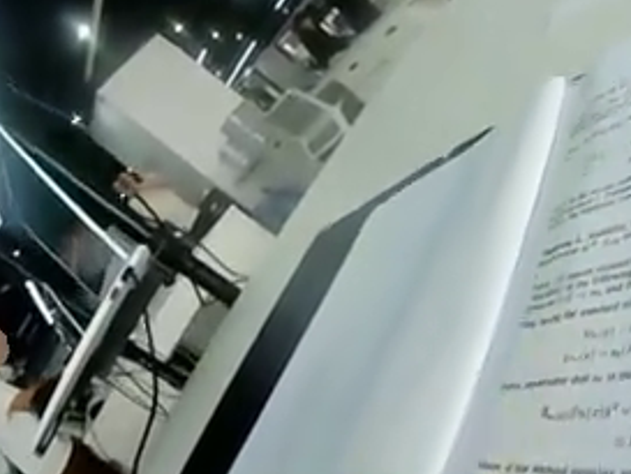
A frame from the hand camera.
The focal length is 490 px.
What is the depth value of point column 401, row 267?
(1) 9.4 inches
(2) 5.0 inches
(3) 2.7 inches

1

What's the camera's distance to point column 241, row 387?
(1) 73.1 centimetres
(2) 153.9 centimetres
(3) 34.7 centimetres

3

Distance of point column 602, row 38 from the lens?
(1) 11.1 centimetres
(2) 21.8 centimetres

2

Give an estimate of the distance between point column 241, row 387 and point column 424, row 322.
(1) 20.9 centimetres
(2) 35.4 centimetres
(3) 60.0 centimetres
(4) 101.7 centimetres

1

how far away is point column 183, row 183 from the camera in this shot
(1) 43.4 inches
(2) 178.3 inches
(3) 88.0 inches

2

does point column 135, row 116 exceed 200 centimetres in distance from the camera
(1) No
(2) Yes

2

